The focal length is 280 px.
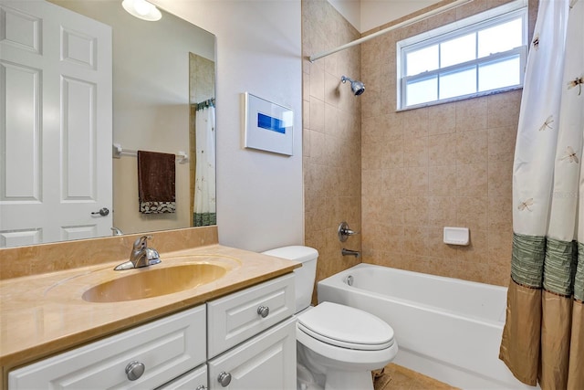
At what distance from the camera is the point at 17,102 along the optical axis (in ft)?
2.65

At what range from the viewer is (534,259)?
1.25 m

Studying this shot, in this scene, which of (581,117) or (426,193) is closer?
(581,117)

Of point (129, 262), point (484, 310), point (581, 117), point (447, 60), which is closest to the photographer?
point (129, 262)

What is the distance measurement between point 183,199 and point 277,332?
69cm

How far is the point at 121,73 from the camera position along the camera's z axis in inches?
40.6

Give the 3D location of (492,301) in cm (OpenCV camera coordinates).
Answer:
(135, 72, 186)

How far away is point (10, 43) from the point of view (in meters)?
0.80

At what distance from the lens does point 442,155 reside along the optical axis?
2.14 meters

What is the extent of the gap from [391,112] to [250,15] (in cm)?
142

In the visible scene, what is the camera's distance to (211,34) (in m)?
1.30

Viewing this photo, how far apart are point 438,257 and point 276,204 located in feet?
4.62

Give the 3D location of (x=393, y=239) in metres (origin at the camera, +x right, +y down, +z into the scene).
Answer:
(0.88, 0.39, 2.38)

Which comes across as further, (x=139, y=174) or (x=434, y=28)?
(x=434, y=28)

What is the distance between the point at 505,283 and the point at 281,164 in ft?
5.73

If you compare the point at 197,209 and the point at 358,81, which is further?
the point at 358,81

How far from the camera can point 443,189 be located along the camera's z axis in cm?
213

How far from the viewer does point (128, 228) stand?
3.40 ft

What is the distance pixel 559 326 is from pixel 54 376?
1.69 metres

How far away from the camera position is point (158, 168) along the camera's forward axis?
1.14 meters

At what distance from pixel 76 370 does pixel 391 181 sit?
2301 mm

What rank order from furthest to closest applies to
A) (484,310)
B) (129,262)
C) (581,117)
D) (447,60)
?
(447,60), (484,310), (581,117), (129,262)

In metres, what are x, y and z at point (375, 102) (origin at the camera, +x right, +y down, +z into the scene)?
(0.74, -0.82, 2.46)
